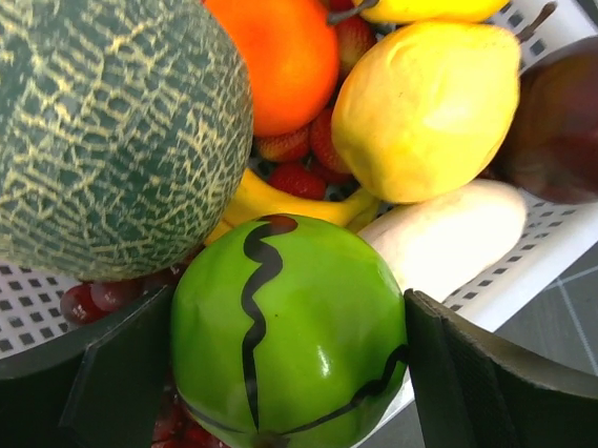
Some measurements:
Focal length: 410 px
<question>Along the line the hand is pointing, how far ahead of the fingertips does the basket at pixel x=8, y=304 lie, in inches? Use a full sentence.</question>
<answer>Depth-wise, along the approach, the basket at pixel x=8, y=304 lies in front of the fingers by 1.0 inches.</answer>
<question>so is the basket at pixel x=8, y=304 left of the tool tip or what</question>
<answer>Yes.</answer>
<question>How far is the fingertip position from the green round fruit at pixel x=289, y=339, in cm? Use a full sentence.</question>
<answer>Distance from the claw tips to the green round fruit at pixel x=289, y=339 is estimated at 4.2 centimetres.</answer>
